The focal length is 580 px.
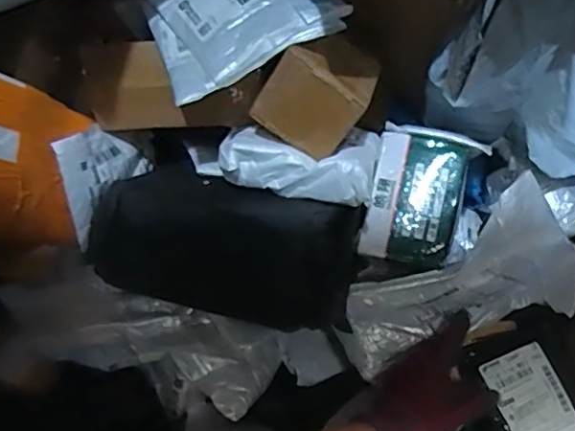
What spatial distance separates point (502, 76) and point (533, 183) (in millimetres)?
133

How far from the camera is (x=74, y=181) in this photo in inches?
25.78

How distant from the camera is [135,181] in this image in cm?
64.5

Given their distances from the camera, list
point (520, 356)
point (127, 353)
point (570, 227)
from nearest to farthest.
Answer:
1. point (520, 356)
2. point (127, 353)
3. point (570, 227)

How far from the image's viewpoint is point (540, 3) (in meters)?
0.608

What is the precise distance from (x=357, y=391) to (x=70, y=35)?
510 mm

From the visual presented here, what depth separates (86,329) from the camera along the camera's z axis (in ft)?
1.989

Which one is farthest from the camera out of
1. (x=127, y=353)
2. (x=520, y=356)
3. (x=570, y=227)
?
(x=570, y=227)

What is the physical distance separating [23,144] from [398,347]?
1.386 ft

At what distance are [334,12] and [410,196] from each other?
201 mm

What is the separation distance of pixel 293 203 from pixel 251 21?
0.580 feet

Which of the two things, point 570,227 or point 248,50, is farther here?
point 570,227

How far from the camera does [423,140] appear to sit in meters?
0.651

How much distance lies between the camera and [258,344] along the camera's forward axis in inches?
23.81

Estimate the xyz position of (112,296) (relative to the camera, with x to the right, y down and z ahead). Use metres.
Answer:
(-0.183, 0.090, 0.651)

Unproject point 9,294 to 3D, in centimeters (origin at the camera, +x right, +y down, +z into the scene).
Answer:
(-29.8, 9.0, 68.2)

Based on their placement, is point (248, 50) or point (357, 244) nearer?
point (248, 50)

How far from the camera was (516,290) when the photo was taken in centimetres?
56.7

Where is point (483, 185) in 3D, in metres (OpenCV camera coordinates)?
(0.265, -0.042, 0.759)

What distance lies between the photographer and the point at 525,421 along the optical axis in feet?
1.682

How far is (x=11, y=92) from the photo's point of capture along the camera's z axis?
0.616m

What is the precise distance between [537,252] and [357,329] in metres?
0.245

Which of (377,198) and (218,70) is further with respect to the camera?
(377,198)
